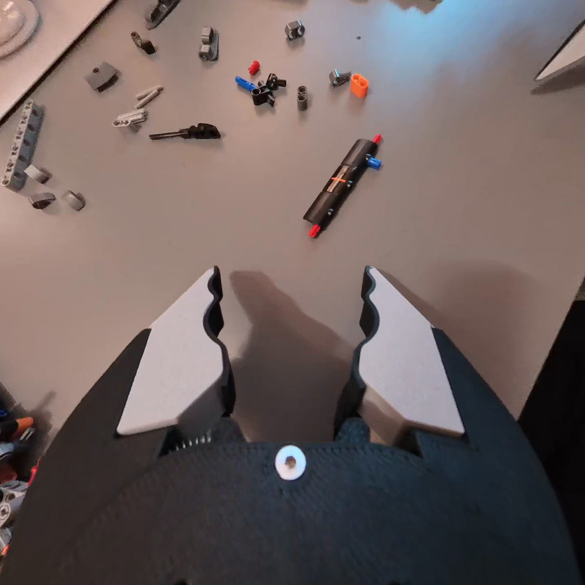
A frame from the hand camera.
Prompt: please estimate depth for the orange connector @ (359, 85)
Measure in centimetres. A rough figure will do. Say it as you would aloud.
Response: eighteen centimetres

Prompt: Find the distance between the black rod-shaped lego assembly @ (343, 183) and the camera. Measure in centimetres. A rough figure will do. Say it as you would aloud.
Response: sixteen centimetres

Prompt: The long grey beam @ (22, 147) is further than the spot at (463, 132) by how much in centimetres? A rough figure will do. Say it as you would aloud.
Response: three centimetres

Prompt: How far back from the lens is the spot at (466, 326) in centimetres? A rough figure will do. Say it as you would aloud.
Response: fourteen centimetres

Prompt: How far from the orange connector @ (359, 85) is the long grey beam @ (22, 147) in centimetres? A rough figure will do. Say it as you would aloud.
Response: twenty-seven centimetres

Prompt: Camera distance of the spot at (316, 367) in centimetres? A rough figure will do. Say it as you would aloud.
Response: fourteen centimetres

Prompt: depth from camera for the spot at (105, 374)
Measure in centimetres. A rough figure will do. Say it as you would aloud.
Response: seven centimetres

